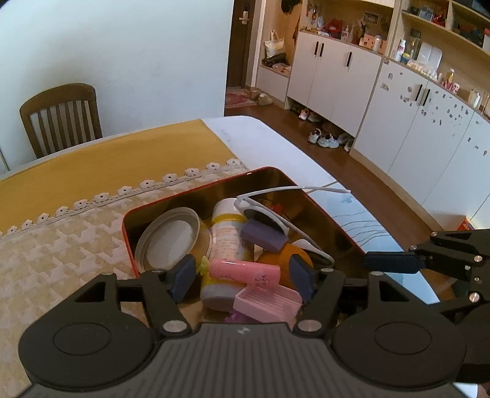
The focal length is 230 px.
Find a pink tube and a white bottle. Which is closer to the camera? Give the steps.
Pink tube: at (249, 272), depth: about 16.4 cm
White bottle: at (400, 51), depth: about 118.2 cm
Depths: 16.4 < 118.2
Answer: pink tube
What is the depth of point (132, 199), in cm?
28.9
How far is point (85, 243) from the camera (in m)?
0.23
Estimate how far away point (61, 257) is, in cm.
21.1
